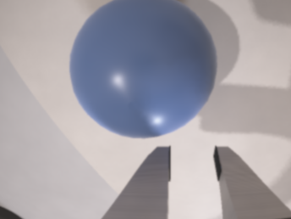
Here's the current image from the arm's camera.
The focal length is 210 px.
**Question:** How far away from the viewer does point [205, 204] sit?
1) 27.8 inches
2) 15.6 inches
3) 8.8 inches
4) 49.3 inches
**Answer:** 3

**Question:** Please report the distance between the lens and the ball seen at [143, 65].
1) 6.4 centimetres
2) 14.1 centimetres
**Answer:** 1

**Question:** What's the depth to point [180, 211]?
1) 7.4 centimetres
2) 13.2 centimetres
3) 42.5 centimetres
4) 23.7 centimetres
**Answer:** 4

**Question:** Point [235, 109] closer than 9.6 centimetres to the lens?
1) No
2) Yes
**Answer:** 1

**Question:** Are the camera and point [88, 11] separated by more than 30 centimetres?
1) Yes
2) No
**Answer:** 2

